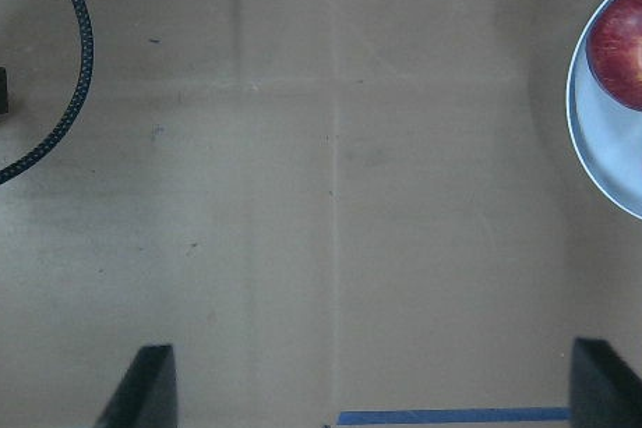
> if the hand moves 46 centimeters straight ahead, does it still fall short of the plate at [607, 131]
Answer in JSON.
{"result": false}
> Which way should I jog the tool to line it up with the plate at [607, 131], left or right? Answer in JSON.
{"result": "right"}
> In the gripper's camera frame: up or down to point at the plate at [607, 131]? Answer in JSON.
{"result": "up"}
